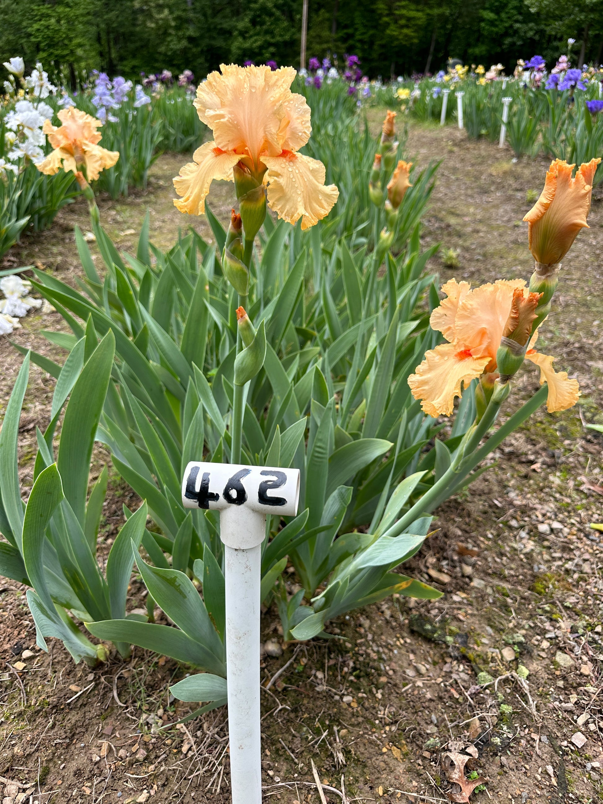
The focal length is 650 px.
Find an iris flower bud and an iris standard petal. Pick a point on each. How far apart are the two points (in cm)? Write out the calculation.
Iris flower bud: at (516, 334), depth ≈ 54.8 cm
Iris standard petal: at (245, 108), depth ≈ 55.6 cm
Difference in the image plane ≈ 30.1 cm
Depth difference = 55.6 - 54.8 = 0.8 cm
Straight-line distance = √(difference in the image plane² + depth difference²) = √(30.1² + 0.8²) = 30.1 cm
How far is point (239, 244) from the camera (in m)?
0.584
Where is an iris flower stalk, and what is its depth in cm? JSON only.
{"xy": [254, 170], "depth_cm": 57.4}
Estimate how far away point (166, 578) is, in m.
0.655
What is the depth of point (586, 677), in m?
0.854
